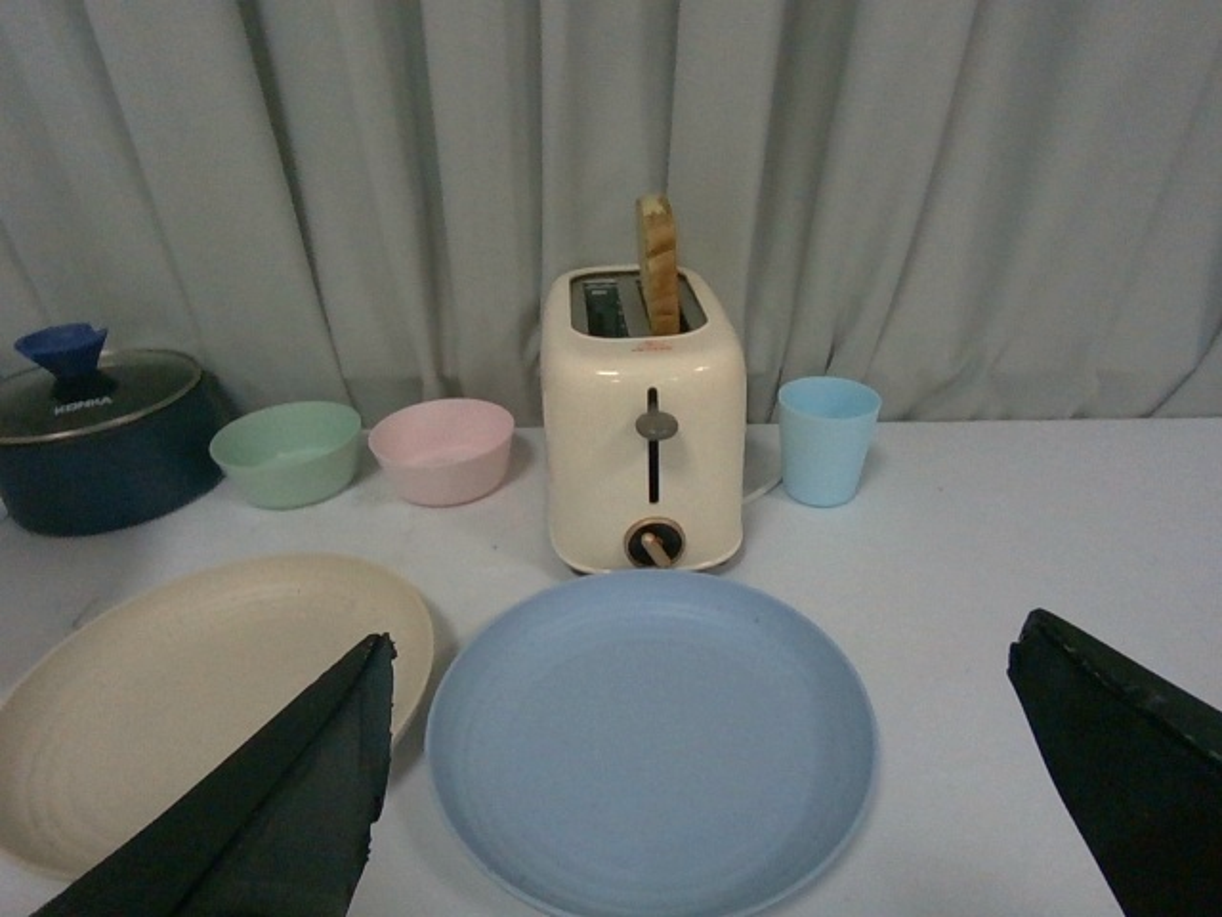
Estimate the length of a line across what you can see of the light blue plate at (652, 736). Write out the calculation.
Physical size ≈ 22.3 cm
Edges: (426, 744), (875, 744)
Size in the image = 875 − 426 = 449 px
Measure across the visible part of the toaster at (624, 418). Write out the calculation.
Physical size ≈ 12.4 cm
Edges: (544, 421), (743, 414)
Size in the image = √((743 − 544)² + (421 − 414)²) = 199 px
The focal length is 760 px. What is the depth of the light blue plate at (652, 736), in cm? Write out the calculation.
Depth = focal length × physical size / size in the image = 760 × 22.3 / 449 = 37.7 cm
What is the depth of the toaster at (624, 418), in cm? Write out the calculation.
Depth = focal length × physical size / size in the image = 760 × 12.4 / 199 = 47.4 cm
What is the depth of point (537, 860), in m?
0.343
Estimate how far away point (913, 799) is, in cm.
37.2
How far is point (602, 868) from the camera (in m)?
0.341
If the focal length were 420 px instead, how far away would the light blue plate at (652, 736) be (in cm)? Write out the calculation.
Depth = focal length × physical size / size in the image = 420 × 22.3 / 449 = 20.9 cm
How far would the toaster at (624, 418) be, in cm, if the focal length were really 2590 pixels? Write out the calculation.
Depth = focal length × physical size / size in the image = 2590 × 12.4 / 199 = 161.4 cm
